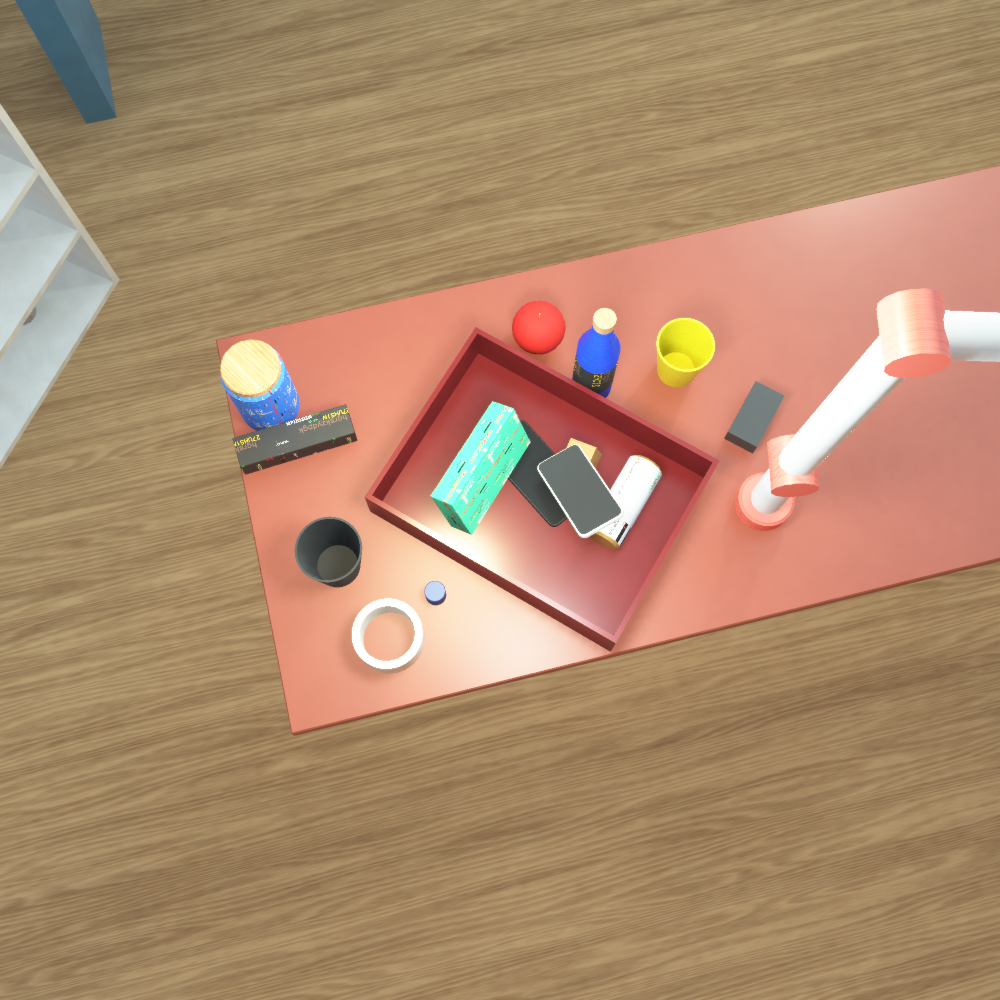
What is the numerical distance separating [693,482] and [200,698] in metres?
1.323

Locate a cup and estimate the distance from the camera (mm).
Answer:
(329, 551), 1653 mm

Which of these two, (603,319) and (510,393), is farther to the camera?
(510,393)

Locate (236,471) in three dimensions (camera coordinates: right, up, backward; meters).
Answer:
(-0.606, 0.066, -2.648)

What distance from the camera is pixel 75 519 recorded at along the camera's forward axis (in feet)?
8.581

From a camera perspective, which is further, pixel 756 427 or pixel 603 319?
pixel 756 427

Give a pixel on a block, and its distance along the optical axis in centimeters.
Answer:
[754, 417], 168.3 centimeters

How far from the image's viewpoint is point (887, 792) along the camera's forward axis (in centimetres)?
244.9

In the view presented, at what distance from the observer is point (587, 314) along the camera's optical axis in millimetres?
1762

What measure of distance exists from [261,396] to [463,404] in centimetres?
30.6

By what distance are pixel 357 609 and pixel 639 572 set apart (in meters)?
0.405

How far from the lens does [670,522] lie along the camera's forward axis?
1666mm

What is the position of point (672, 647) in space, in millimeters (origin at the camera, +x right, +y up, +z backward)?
(380, -325, -2535)

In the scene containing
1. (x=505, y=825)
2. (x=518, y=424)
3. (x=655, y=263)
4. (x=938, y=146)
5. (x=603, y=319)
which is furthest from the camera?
(x=938, y=146)

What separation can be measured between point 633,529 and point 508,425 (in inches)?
9.41

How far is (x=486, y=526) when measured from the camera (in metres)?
1.664

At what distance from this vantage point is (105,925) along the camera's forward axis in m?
2.372

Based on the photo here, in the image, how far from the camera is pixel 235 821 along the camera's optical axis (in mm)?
2431

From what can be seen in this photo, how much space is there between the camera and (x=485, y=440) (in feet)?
5.228
